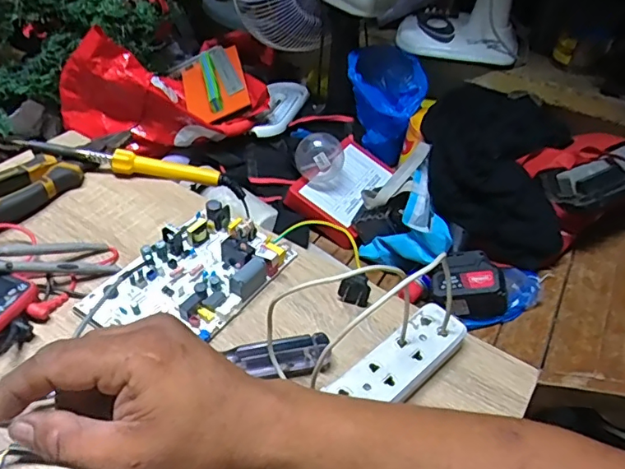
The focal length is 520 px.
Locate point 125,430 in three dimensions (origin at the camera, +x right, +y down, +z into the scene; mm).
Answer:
(-91, 95, 251)

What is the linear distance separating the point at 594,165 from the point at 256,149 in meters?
0.641

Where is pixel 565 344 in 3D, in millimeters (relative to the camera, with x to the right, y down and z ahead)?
(377, 164, 767)

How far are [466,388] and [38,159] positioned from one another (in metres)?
0.493

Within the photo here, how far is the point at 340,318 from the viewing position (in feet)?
1.500

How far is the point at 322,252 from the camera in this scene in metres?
0.995

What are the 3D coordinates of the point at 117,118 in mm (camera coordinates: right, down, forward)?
(-380, -226, 1006)

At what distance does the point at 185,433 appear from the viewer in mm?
256

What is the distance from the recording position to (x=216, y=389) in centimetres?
27.1

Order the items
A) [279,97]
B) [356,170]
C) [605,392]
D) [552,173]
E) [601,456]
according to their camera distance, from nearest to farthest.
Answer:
[601,456], [605,392], [552,173], [356,170], [279,97]

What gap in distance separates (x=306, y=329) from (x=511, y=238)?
0.576m

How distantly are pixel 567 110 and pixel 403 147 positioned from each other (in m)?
0.341

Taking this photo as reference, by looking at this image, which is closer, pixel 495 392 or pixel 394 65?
pixel 495 392

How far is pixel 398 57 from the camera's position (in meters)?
1.112

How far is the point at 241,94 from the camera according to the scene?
3.487ft

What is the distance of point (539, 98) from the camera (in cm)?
104.0

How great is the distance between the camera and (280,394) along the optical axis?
0.984 ft

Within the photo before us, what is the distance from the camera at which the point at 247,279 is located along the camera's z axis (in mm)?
449

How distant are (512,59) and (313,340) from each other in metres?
0.867

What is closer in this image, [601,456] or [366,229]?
[601,456]

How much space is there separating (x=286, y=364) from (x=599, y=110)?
0.928m

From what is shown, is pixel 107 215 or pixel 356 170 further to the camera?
pixel 356 170

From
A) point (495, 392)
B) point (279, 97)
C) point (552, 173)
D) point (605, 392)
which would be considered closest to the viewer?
point (495, 392)
